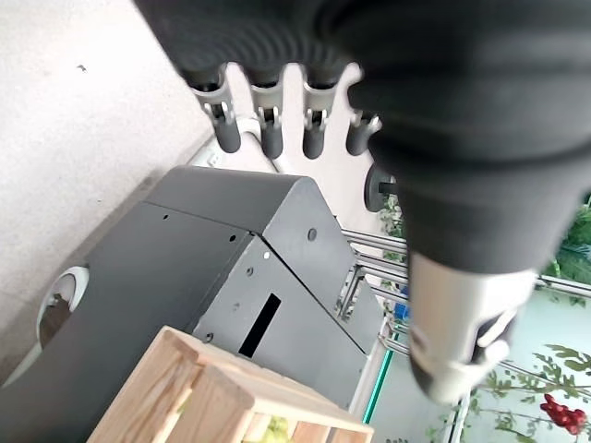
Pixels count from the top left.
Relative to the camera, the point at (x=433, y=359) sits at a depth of 8.3 centimeters.
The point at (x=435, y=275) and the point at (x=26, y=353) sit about 75.1 centimeters from each other.
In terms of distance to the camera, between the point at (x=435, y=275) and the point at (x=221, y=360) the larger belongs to the point at (x=221, y=360).
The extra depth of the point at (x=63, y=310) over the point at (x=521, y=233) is 40.1 centimeters.
